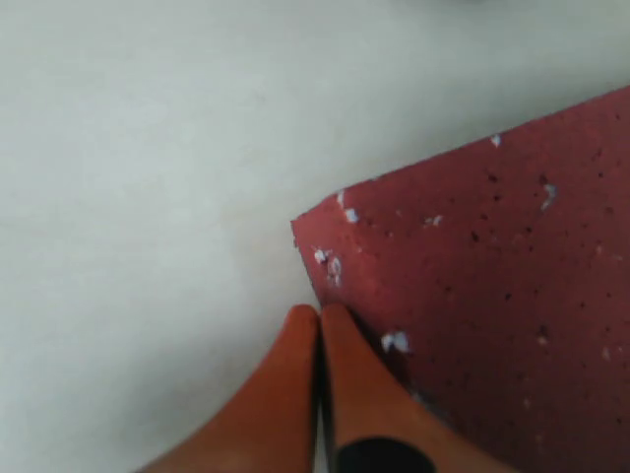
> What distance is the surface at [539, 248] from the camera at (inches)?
4.3
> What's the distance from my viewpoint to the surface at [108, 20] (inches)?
5.6
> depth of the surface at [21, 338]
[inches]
4.9
